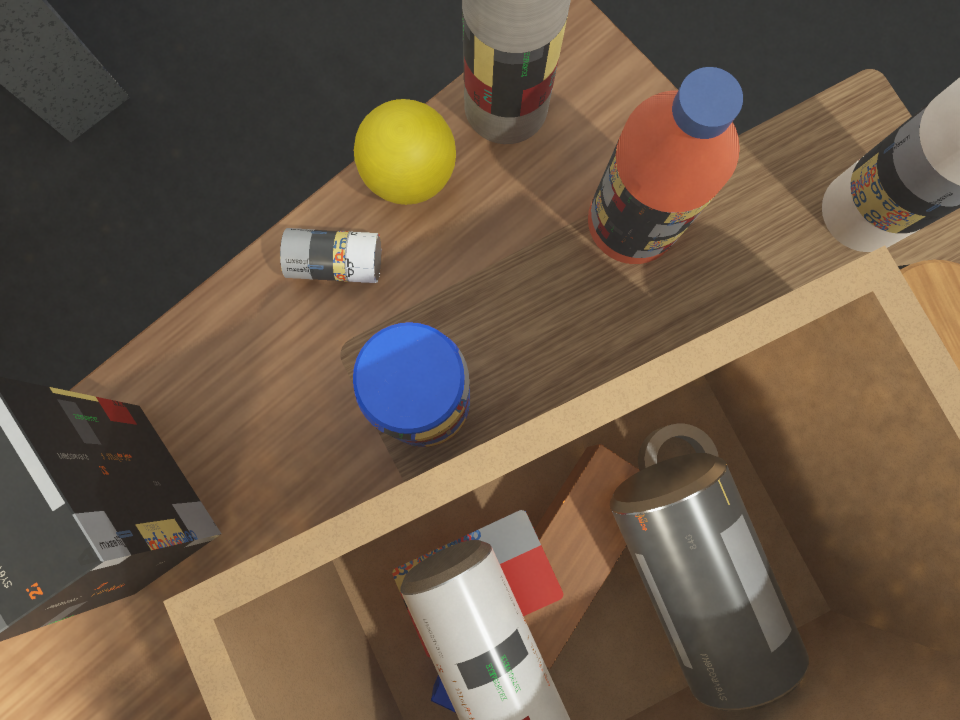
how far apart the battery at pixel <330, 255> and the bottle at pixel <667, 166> About 22 cm
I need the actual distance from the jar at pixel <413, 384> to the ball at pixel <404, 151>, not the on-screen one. About 17 cm
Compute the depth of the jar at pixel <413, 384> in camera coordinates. About 37 cm
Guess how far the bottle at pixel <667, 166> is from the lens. About 38 cm
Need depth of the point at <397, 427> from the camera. About 37 cm
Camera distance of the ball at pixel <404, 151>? About 46 cm
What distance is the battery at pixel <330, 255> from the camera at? About 48 cm
